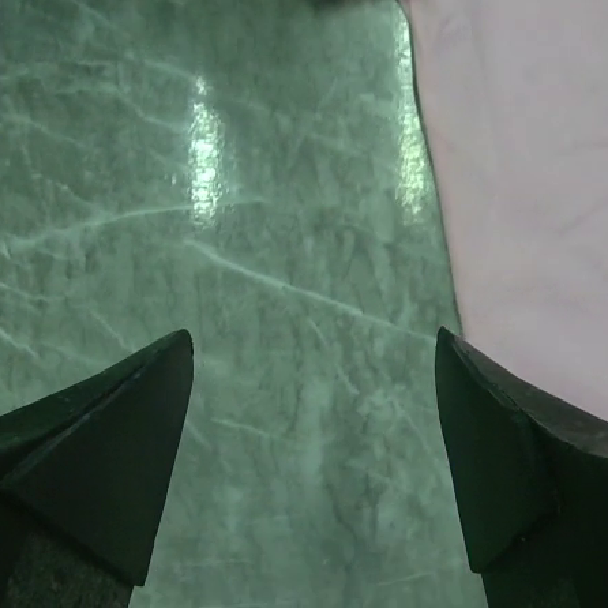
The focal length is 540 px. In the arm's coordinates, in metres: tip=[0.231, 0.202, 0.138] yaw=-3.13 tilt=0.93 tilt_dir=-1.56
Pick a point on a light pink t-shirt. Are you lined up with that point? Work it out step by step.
Light pink t-shirt: pixel (586, 79)
Going straight down, the gripper lands at: (323, 327)
Error right in the picture ≈ 0.138 m
Error up in the picture ≈ 0.129 m
Picture right, in the arm's axes = (cos(yaw), sin(yaw)) = (cos(-3.13), sin(-3.13)) = (-1.000, -0.012)
Picture up, in the arm's axes = (-sin(yaw), cos(yaw)) = (0.012, -1.000)
Move = error right × picture right + error up × picture up = 0.138 × (-1.000, -0.012) + 0.129 × (0.012, -1.000) = (-0.136, -0.131) m
Goal = tip + move = (0.231, 0.202) + (-0.136, -0.131) = (0.095, 0.071) m
Length of the move = √((-0.136)² + (-0.131)²) = 0.189 m
Lined up (within 0.02 m)? 0.189 ≥ 0.02, so no
